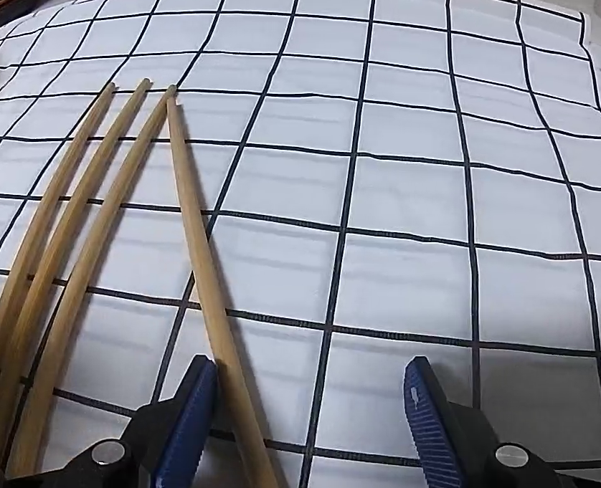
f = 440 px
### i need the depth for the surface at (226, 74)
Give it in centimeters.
About 21.8 cm.

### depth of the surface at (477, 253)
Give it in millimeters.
147 mm.

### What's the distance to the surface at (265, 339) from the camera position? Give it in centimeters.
Around 13.2 cm.

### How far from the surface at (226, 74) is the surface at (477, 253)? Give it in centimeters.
Roughly 15.4 cm in a straight line.

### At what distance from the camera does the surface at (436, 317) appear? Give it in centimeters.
The camera is 13.4 cm from the surface at (436, 317).

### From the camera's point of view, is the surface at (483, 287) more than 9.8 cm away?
Yes.

